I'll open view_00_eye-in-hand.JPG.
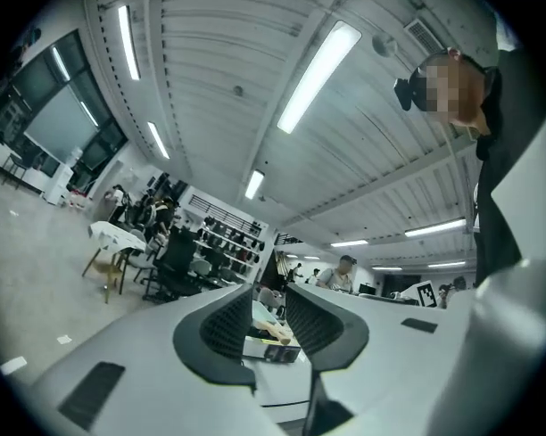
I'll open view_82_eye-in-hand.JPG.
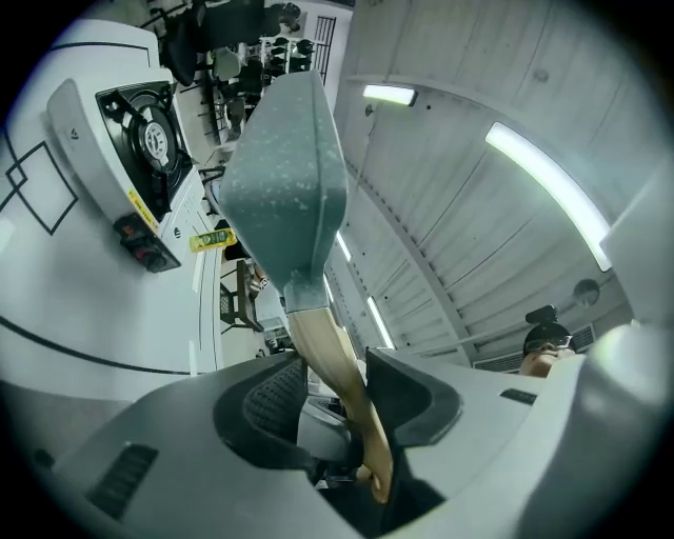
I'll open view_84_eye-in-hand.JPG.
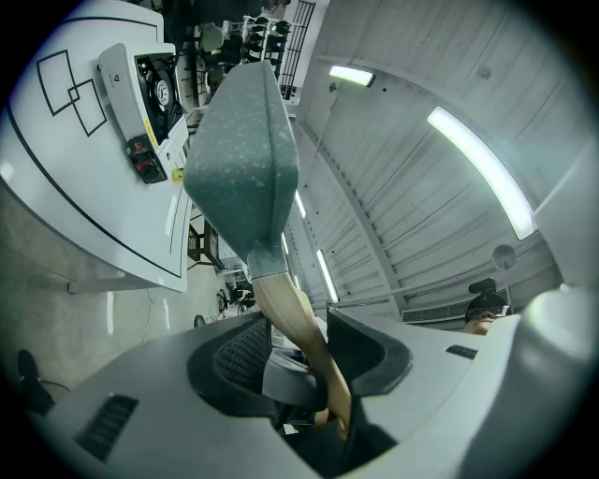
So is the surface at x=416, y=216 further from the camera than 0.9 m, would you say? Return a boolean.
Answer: true
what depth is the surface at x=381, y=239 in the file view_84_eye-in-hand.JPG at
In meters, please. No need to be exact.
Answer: Looks like 2.0 m.
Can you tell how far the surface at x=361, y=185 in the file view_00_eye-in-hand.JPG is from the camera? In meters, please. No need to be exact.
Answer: That's 2.2 m.
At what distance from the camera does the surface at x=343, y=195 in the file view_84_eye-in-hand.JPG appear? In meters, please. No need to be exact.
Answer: Approximately 2.4 m.
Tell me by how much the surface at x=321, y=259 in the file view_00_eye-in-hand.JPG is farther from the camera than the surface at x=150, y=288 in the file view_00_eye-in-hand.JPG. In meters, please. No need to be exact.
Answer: The surface at x=321, y=259 in the file view_00_eye-in-hand.JPG sits 3.0 m further back.
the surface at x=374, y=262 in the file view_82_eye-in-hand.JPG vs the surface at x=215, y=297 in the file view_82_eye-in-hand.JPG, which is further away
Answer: The more distant is the surface at x=374, y=262 in the file view_82_eye-in-hand.JPG.
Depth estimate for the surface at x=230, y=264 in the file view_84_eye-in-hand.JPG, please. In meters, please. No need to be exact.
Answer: 1.7 m, roughly.
